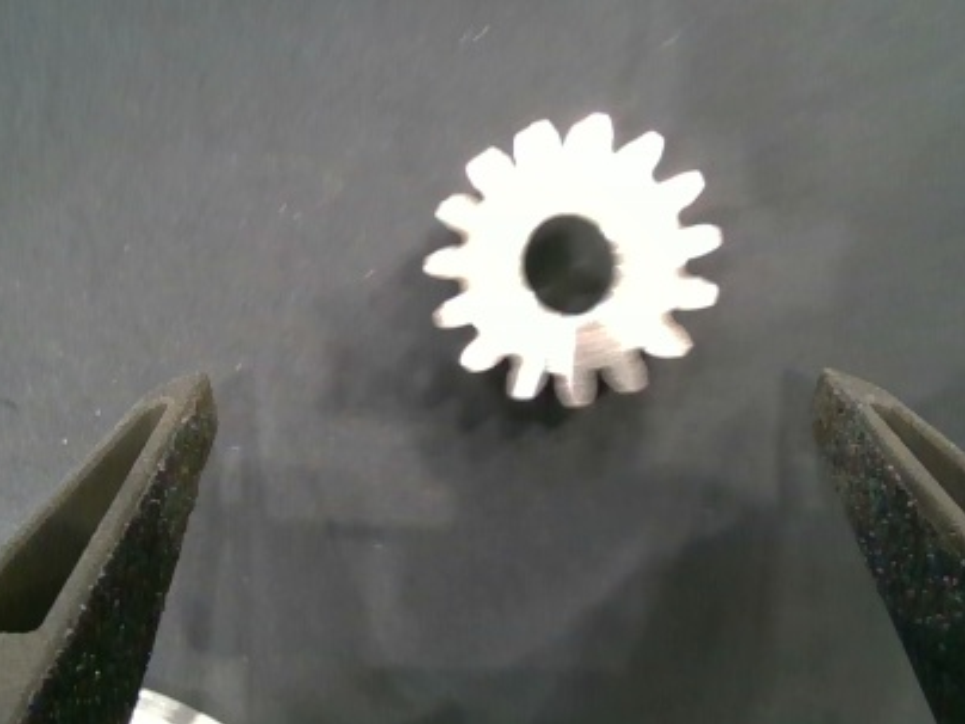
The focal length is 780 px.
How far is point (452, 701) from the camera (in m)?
0.153
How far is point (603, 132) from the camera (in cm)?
11.3
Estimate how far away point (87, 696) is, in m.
0.082
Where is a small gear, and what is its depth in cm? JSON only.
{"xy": [576, 249], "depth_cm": 13.9}
